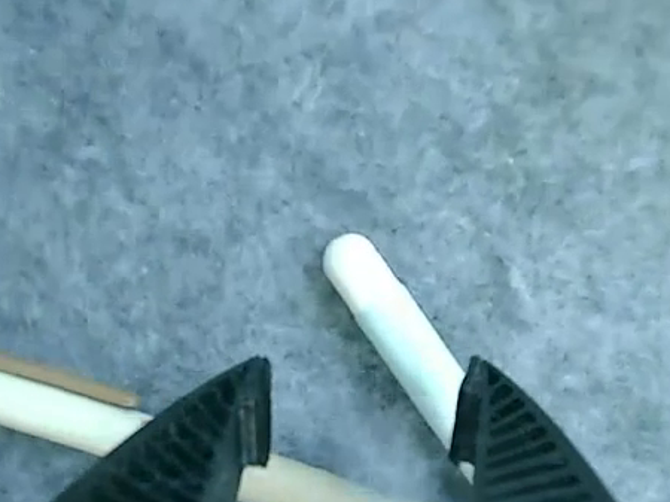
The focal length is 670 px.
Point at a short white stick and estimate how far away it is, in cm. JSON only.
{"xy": [399, 331], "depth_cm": 13.3}
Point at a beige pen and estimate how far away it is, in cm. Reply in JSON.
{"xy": [51, 407], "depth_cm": 13.3}
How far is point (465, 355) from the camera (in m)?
0.142
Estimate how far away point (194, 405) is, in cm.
11.2
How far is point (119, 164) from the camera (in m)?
0.136
